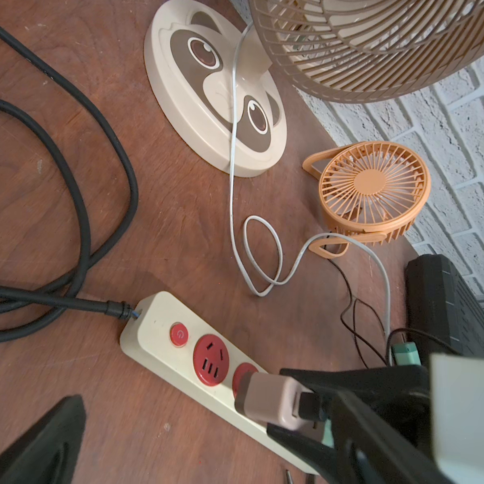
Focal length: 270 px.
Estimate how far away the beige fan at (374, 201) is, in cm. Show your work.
True span: about 13.7 cm
Endpoints: (358, 143), (385, 241)
Apparent span = sqrt((385 - 358)^2 + (241 - 143)^2) = 102 px
Distance from the camera = focal length * true span / apparent span = 270 * 13.7 / 102 = 36.3 cm
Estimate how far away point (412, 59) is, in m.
0.239
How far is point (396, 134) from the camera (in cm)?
53.0
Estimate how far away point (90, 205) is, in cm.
21.2
